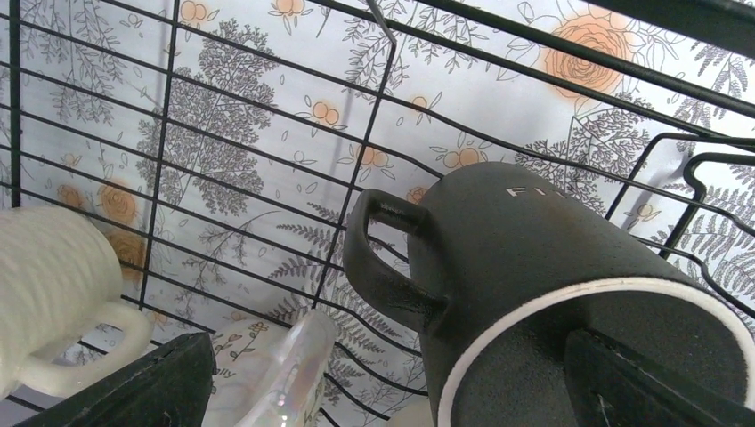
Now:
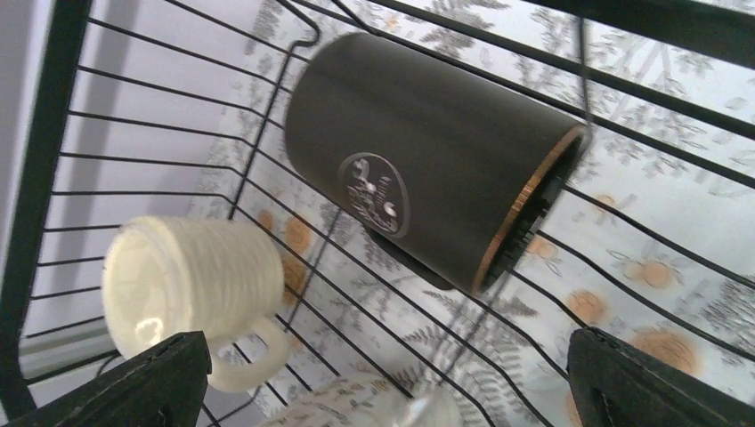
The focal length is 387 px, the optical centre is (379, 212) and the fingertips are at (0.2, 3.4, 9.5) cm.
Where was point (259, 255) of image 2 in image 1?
[73, 239]
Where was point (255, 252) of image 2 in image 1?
[64, 237]
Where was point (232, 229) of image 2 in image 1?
[21, 218]
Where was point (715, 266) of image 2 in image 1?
[508, 144]
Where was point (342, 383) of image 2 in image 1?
[218, 340]
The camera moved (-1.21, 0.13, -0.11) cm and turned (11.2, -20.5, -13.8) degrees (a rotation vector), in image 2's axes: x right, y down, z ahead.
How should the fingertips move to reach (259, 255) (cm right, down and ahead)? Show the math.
In image 1: (73, 239)
Lens distortion: small, but the parallax is too slight for a reliable depth
Depth ≈ 27.9 cm
Right of the camera = (x − centre x) × depth ÷ focal length = (259 − 379) × 27.9 ÷ 387 = -8.7 cm
Down from the camera = (y − centre y) × depth ÷ focal length = (255 − 212) × 27.9 ÷ 387 = 3.1 cm
Offset = (right, down, depth) − fingertips = (-8.7, 3.1, 27.9) − (0.2, 3.4, 9.5) = (-8.9, -0.3, 18.4) cm
Would closing now pinch that exact spot? no
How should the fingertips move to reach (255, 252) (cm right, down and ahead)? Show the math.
In image 1: (64, 237)
Lens distortion: small, but the parallax is too slight for a reliable depth
Depth ≈ 27.7 cm
Right of the camera = (x − centre x) × depth ÷ focal length = (255 − 379) × 27.7 ÷ 387 = -8.9 cm
Down from the camera = (y − centre y) × depth ÷ focal length = (252 − 212) × 27.7 ÷ 387 = 2.9 cm
Offset = (right, down, depth) − fingertips = (-8.9, 2.9, 27.7) − (0.2, 3.4, 9.5) = (-9.1, -0.5, 18.2) cm
Would closing now pinch that exact spot? no
